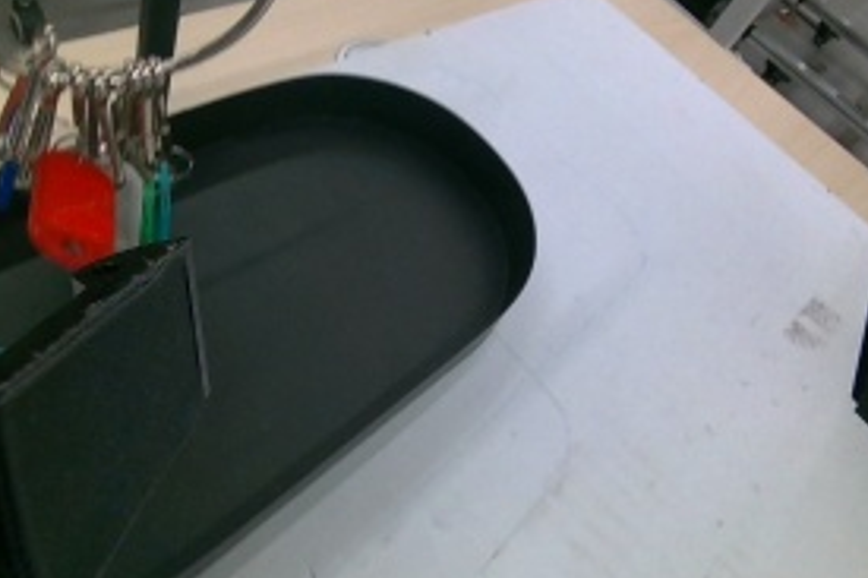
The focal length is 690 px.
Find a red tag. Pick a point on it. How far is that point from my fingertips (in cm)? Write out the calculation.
Where the fingertips would meet: at (519, 276), depth ≈ 11.4 cm
Red tag: at (74, 206), depth ≈ 18.4 cm
Forward = object depth - fingertip depth = 18.4 - 11.4 = 7.0 cm
Right of the fingertips ≈ -11.4 cm
Down from the fingertips ≈ -1.4 cm
Straight-line distance = sqrt(forward^2 + right^2 + down^2) = sqrt(7.0^2 + (-11.4)^2 + (-1.4)^2) = 13.5 cm
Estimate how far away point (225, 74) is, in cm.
38.1
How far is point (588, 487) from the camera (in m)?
0.289
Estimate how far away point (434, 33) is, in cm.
44.7
